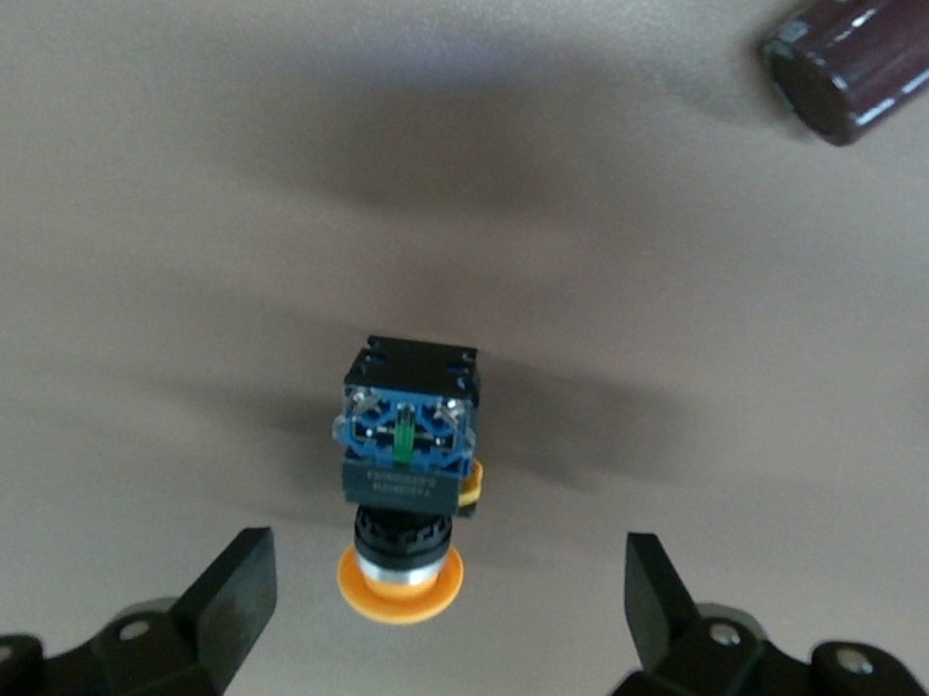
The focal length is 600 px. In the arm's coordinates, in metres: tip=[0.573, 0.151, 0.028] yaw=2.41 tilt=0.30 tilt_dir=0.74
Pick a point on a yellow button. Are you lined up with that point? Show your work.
Yellow button: at (403, 473)
Going straight down, the gripper lands at: (458, 514)
Error right in the image: about -0.014 m
Error up in the image: about 0.021 m
Image right, in the arm's axes = (cos(yaw), sin(yaw)) = (cos(2.41), sin(2.41)) = (-0.744, 0.668)
Image up, in the arm's axes = (-sin(yaw), cos(yaw)) = (-0.668, -0.744)
Move = error right * image right + error up * image up = -0.014 * (-0.744, 0.668) + 0.021 * (-0.668, -0.744) = (-0.004, -0.025) m
New position = tip + move = (0.573, 0.151) + (-0.004, -0.025) = (0.569, 0.126) m
Length of the move = sqrt((-0.004)^2 + (-0.025)^2) = 0.025 m
Lined up (within 0.02 m)? 0.025 >= 0.02, so no
